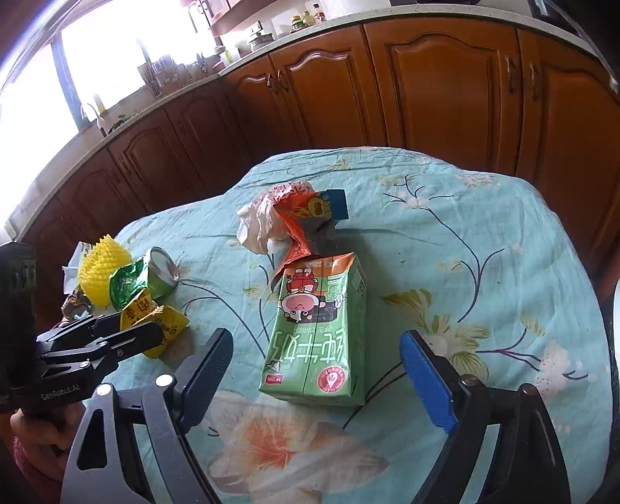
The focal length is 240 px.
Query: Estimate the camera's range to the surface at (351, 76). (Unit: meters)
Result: Roughly 0.61 meters from the viewpoint.
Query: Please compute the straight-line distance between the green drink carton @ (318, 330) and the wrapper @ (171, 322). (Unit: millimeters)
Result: Just about 131 millimeters.
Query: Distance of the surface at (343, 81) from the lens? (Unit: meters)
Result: Its depth is about 0.64 meters.
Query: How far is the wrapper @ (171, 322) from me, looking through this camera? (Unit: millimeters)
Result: Approximately 168 millimeters.
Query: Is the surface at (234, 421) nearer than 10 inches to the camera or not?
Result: yes
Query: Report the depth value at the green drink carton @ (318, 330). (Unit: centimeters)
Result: Maybe 12 centimeters.
